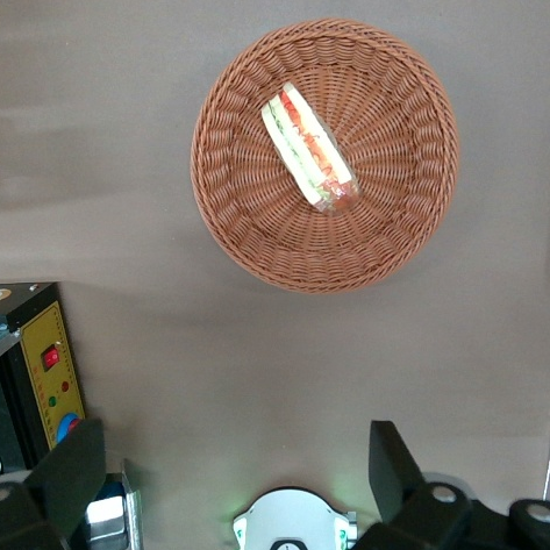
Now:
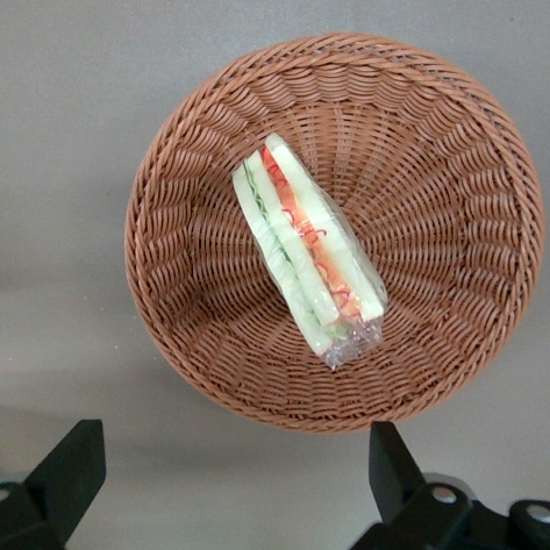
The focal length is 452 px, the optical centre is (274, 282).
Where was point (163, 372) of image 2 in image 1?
[205, 259]
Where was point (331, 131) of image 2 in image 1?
[325, 84]
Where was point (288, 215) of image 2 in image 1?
[296, 128]
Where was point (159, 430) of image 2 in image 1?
[200, 306]
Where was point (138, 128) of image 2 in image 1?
[200, 81]
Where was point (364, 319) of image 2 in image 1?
[341, 182]
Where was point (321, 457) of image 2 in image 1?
[316, 329]
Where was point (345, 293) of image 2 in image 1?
[329, 168]
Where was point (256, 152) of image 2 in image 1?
[276, 96]
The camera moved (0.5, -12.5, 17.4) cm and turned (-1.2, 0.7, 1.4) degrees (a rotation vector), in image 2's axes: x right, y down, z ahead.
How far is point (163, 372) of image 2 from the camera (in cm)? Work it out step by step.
Same point in image 1: (205, 259)
Lens distortion: small
Without the rotation = (205, 259) rotated by (1.2, -0.7, -1.4) degrees = (199, 251)
Shift in y = 251 − 372 = -121 px
Pixels from centre = 251 − 282 = -31 px
Depth = (focal length × move down − pixels from centre × move ahead) ÷ shift = (452 × (-12.5) − (-31) × 17.4) ÷ (-121) = (-5650 − (-539.4)) ÷ (-121) = -5110.6 ÷ (-121) = 42.2 cm
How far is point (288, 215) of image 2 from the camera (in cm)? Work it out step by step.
Same point in image 1: (296, 128)
Lens distortion: small
Without the rotation = (296, 128) rotated by (1.2, -0.7, -1.4) degrees = (287, 117)
Shift in y = 117 − 215 = -98 px
Pixels from centre = 117 − 282 = -165 px
Depth = (focal length × move down − pixels from centre × move ahead) ÷ shift = (452 × (-12.5) − (-165) × 17.4) ÷ (-98) = (-5650 − (-2871)) ÷ (-98) = -2779 ÷ (-98) = 28.4 cm
